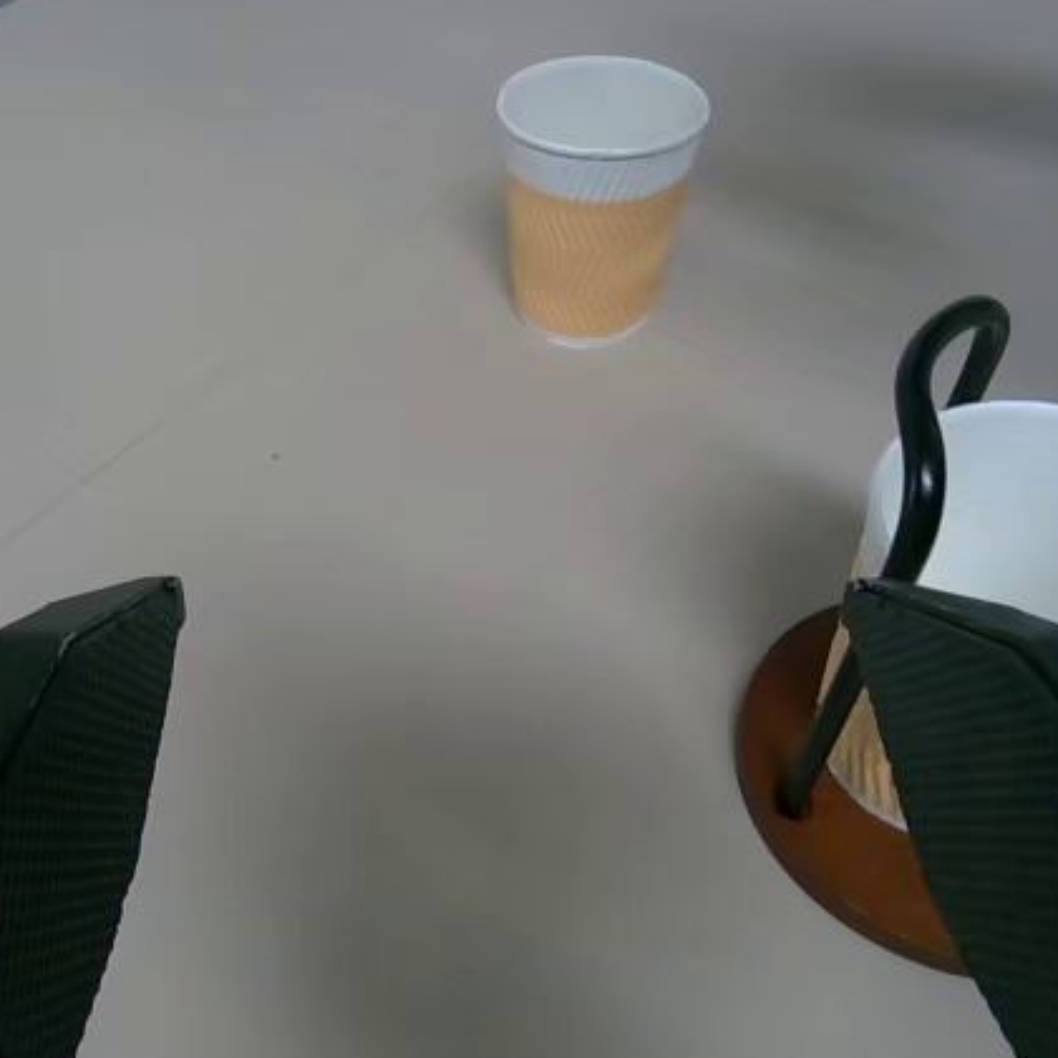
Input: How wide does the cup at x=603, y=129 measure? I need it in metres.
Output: roughly 0.059 m
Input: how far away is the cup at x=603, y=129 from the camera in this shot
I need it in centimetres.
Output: roughly 35.9 cm
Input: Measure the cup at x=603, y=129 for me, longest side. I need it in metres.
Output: roughly 0.103 m
